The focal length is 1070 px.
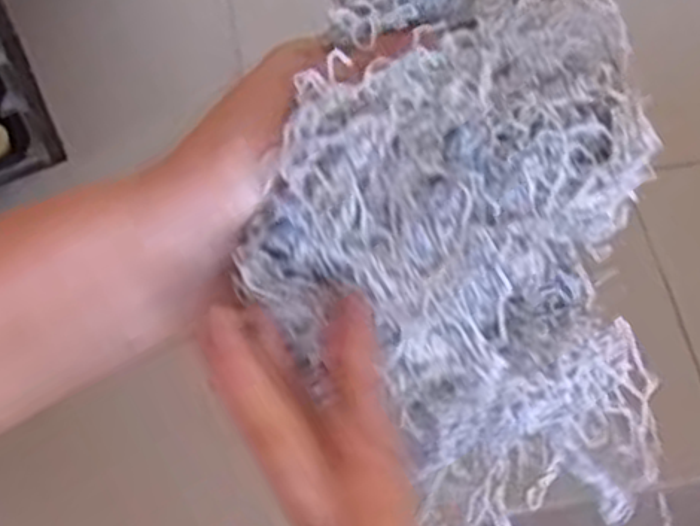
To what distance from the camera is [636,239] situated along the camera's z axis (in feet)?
5.553

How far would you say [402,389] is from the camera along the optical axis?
13.27 inches

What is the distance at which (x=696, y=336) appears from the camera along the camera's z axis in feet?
5.476

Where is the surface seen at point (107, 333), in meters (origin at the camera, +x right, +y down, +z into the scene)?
(-0.077, 0.022, 0.349)

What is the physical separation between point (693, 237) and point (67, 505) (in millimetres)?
1019

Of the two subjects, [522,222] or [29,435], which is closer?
[522,222]

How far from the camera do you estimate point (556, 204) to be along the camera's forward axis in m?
0.351

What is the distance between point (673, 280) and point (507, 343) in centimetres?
142.6

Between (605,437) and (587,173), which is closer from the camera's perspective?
(587,173)

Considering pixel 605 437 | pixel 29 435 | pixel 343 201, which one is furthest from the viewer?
pixel 29 435

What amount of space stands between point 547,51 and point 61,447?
118.9 cm

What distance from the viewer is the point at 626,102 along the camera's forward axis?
352mm

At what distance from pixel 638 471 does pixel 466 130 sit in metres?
0.137

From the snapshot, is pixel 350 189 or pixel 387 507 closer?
pixel 387 507

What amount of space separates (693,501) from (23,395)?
31.6 cm

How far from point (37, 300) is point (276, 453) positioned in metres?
0.104

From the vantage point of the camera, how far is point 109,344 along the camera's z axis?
351 mm

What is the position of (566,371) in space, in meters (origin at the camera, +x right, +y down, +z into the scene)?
(0.074, 0.037, 0.362)

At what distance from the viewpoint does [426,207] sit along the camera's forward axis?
334mm

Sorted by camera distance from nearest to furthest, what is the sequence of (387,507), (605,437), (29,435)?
1. (387,507)
2. (605,437)
3. (29,435)

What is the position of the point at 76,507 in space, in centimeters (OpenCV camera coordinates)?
(-35.4, 31.7, 142.8)

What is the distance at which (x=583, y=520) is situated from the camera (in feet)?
1.631

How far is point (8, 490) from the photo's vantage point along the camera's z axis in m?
1.421
